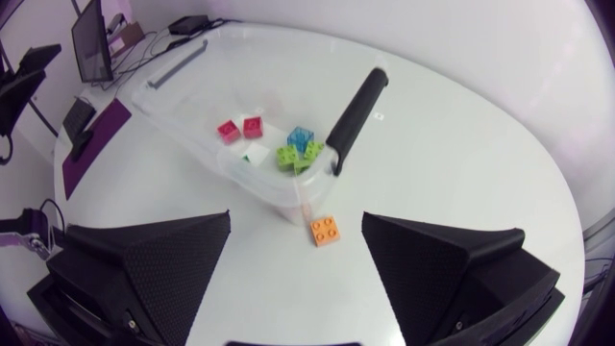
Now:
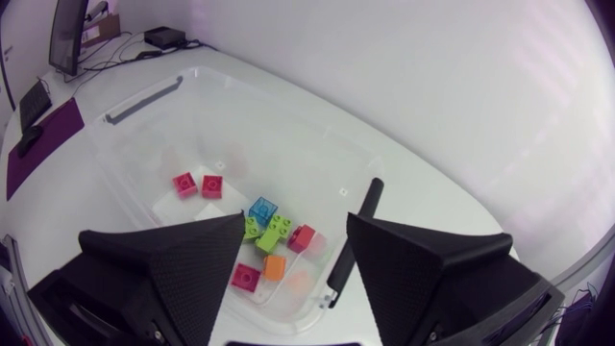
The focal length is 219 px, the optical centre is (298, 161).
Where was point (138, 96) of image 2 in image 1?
[173, 62]
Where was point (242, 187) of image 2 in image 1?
[280, 123]
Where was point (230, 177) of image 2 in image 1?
[268, 117]
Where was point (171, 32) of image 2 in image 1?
[194, 18]
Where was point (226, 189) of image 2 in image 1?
[265, 128]
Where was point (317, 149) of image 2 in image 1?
[330, 65]
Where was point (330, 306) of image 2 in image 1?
[335, 173]
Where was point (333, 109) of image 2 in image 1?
[361, 47]
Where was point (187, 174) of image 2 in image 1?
[229, 121]
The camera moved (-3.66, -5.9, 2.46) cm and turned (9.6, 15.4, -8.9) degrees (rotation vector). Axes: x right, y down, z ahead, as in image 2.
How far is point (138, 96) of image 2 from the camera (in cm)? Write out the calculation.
Same point in image 1: (173, 62)
Lens distortion: too large to triangulate
Depth ≈ 20.3 cm
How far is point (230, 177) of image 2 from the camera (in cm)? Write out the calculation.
Same point in image 1: (268, 117)
Lens distortion: small
Corrected for the turn = (268, 117) rotated by (-9.6, -15.4, 8.9) degrees = (211, 143)
Disparity in y = 143 - 177 = -34 px
Pixels from centre = 143 - 161 = -18 px
Depth = (focal length · move down - pixels from centre · move ahead) / disparity = (219 · (-5.9) - (-18) · 2.46) / (-34) = (-1292.1 - (-44.28)) / (-34) = -1247.82 / (-34) = 36.7 cm
